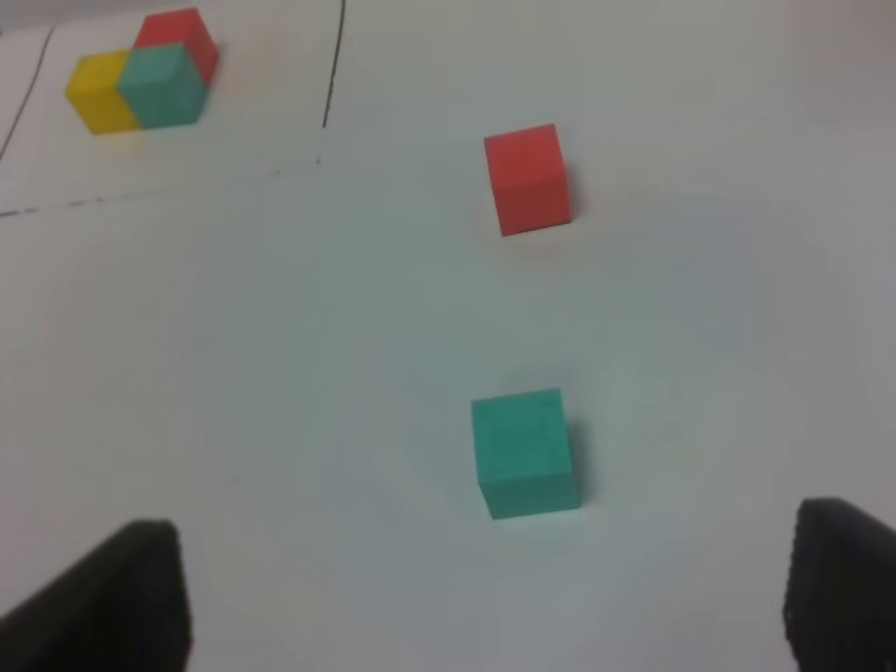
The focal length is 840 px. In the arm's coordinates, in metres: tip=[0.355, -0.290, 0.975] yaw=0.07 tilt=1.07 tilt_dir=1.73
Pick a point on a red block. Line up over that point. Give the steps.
Red block: pixel (527, 171)
Where the gripper would land: below the picture
Error right in the picture: about 0.010 m
Error up in the picture: about 0.299 m
Picture right, in the arm's axes = (cos(yaw), sin(yaw)) = (cos(0.07), sin(0.07)) = (0.998, 0.070)
Picture up, in the arm's axes = (-sin(yaw), cos(yaw)) = (-0.070, 0.998)
Move = error right * picture right + error up * picture up = 0.010 * (0.998, 0.070) + 0.299 * (-0.070, 0.998) = (-0.011, 0.299) m
Goal = tip + move = (0.355, -0.290) + (-0.011, 0.299) = (0.344, 0.009) m
Length of the move = sqrt((-0.011)^2 + 0.299^2) = 0.299 m
Lined up to begin with (within 0.02 m)? 0.299 >= 0.02, so no
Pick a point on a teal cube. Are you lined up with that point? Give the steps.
Teal cube: pixel (524, 458)
Where the gripper would land: below the picture
Error right in the picture: about -0.004 m
Error up in the picture: about 0.128 m
Picture right, in the arm's axes = (cos(yaw), sin(yaw)) = (cos(0.07), sin(0.07)) = (0.998, 0.070)
Picture up, in the arm's axes = (-sin(yaw), cos(yaw)) = (-0.070, 0.998)
Move = error right * picture right + error up * picture up = -0.004 * (0.998, 0.070) + 0.128 * (-0.070, 0.998) = (-0.013, 0.127) m
Goal = tip + move = (0.355, -0.290) + (-0.013, 0.127) = (0.342, -0.163) m
Length of the move = sqrt((-0.013)^2 + 0.127^2) = 0.128 m
Lined up (within 0.02 m)? 0.128 >= 0.02, so no
